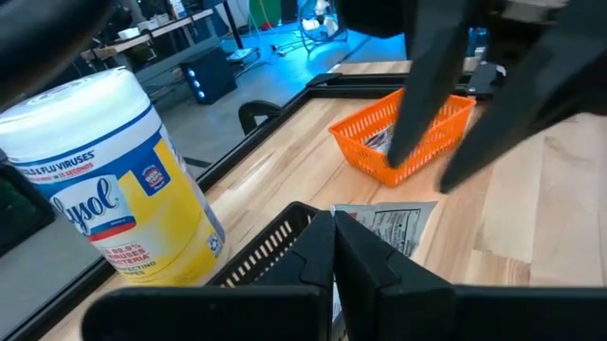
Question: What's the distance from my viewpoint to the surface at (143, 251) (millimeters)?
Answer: The surface at (143, 251) sits about 272 millimeters away.

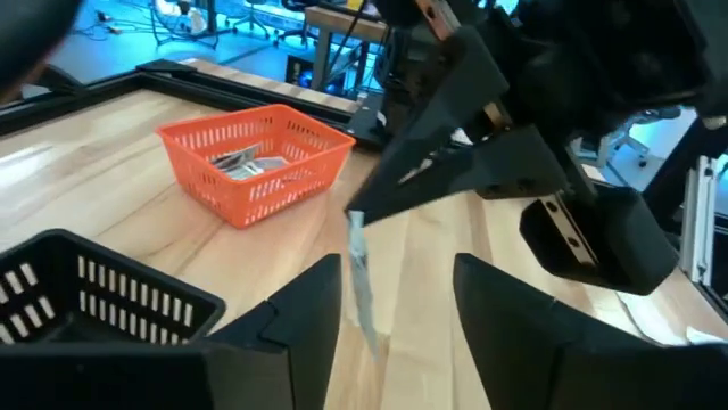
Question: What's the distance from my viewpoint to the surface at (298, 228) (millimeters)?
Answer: The surface at (298, 228) sits about 346 millimeters away.

